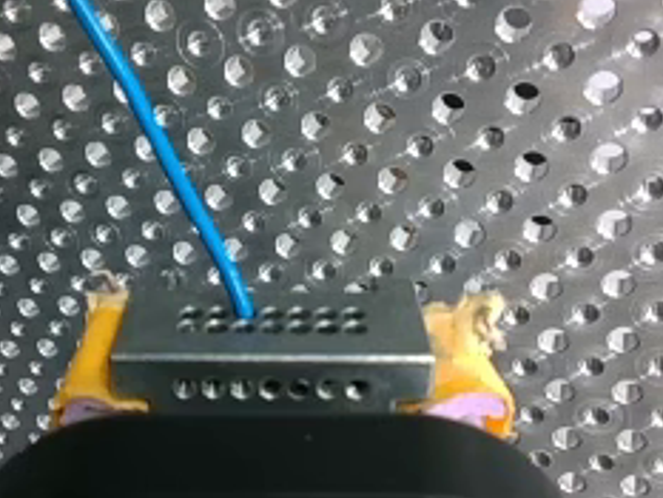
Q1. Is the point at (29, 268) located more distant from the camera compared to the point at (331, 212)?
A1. yes

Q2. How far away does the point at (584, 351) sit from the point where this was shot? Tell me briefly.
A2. 27.4 cm or so.

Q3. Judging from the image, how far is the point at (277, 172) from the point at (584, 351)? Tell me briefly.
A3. My estimate is 11.2 cm.

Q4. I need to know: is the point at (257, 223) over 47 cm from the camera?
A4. no

